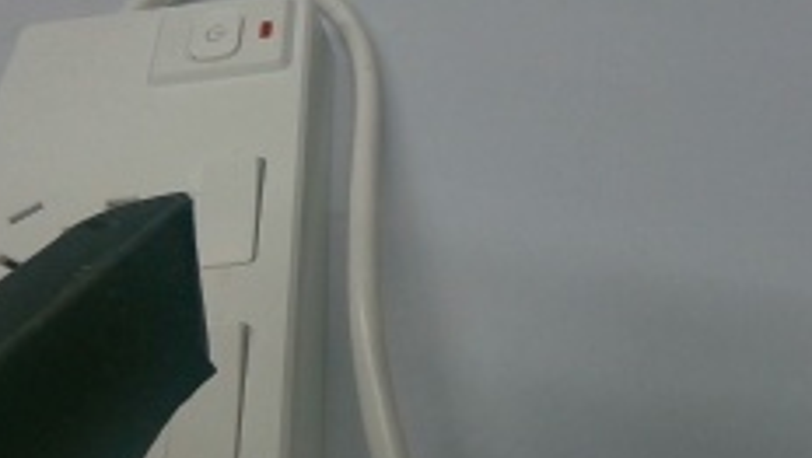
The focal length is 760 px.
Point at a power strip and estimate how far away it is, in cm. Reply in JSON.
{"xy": [166, 99], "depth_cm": 19.9}
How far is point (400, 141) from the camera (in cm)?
21.8
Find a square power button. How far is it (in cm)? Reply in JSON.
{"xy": [222, 40], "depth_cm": 20.8}
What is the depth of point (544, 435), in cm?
16.8
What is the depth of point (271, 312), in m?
0.162
